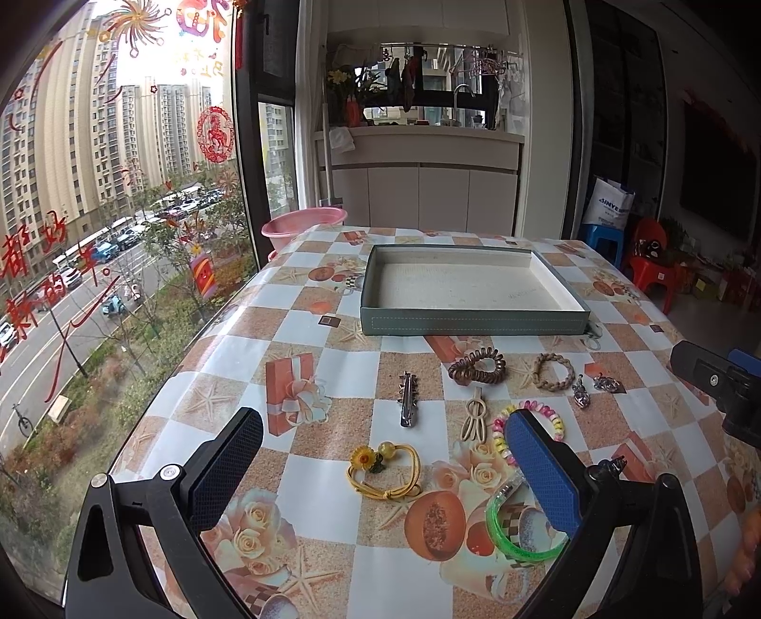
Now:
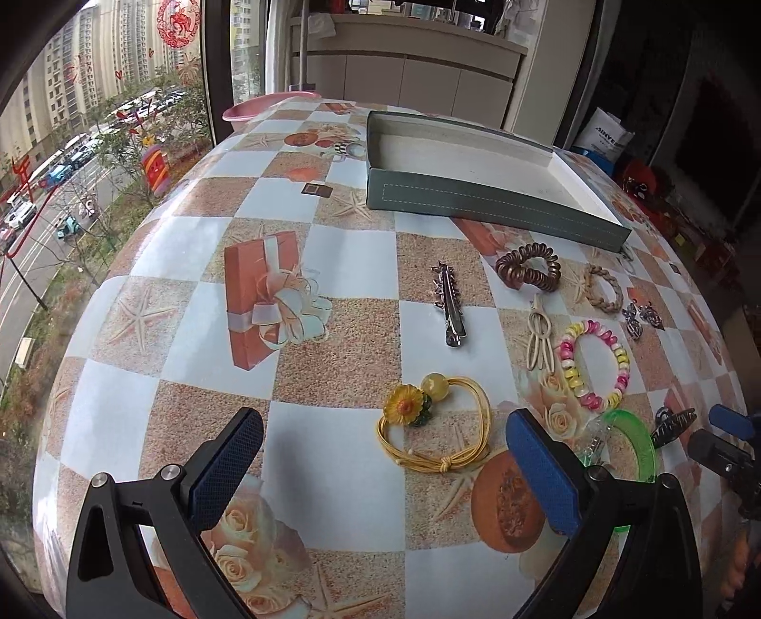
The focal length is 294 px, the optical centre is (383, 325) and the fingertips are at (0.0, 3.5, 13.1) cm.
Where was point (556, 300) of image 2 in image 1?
[501, 389]
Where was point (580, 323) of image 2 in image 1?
[517, 404]
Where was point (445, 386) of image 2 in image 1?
[392, 449]
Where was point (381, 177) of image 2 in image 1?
[370, 313]
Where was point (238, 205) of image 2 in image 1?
[274, 331]
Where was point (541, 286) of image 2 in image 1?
[486, 381]
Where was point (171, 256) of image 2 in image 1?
[230, 364]
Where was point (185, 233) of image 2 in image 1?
[238, 348]
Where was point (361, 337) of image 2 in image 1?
[347, 421]
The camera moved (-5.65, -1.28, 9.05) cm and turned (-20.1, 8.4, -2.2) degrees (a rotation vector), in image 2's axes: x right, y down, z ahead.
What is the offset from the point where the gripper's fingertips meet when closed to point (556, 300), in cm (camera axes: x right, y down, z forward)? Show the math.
In image 1: (501, 389)
Lens distortion: too large to triangulate
Depth by eye ≈ 19.1 cm
Right of the camera ≈ 12.8 cm
Down from the camera ≈ -1.9 cm
From the fingertips = (right, down, depth) - fingertips = (12.8, -1.9, 19.1) - (0.0, 3.5, 13.1) = (12.8, -5.4, 6.0) cm
Between the fingers? no
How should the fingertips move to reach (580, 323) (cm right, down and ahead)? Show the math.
In image 1: (517, 404)
Lens distortion: too large to triangulate
Depth by eye ≈ 17.1 cm
Right of the camera ≈ 13.6 cm
Down from the camera ≈ -0.2 cm
From the fingertips = (right, down, depth) - fingertips = (13.6, -0.2, 17.1) - (0.0, 3.5, 13.1) = (13.6, -3.7, 4.0) cm
Between the fingers? no
